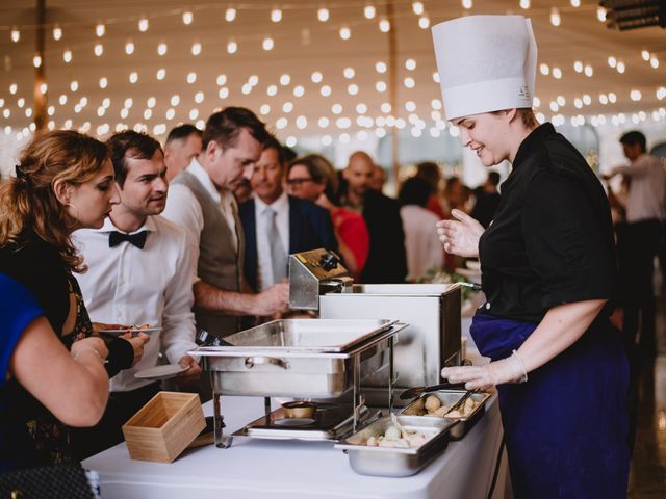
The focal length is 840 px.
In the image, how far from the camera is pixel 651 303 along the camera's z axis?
22.1ft

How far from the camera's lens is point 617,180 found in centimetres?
959

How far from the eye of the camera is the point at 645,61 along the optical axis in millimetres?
7891

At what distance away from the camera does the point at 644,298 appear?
6648 millimetres

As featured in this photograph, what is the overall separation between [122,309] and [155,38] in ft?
16.7

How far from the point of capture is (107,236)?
227 cm

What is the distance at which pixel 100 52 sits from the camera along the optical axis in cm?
661

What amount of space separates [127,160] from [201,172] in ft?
2.12

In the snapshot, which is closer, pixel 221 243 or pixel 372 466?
pixel 372 466

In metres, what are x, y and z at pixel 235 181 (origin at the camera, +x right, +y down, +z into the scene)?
(-0.34, -0.24, 2.95)

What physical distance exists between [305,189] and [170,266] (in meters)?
1.95

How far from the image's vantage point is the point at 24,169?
1526 mm

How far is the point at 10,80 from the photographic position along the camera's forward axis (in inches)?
230

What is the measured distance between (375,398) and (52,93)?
195 inches

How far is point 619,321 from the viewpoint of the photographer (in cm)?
669

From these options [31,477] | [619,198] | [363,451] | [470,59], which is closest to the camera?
[31,477]

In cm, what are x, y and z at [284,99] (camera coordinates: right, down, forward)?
(-48, -148, 823)

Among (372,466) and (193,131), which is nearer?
(372,466)

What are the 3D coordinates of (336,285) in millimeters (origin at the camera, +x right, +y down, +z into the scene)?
(10, 94, 2197)

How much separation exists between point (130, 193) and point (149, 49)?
16.4ft

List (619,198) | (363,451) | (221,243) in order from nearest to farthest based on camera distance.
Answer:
(363,451) < (221,243) < (619,198)

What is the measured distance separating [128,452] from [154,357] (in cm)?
68
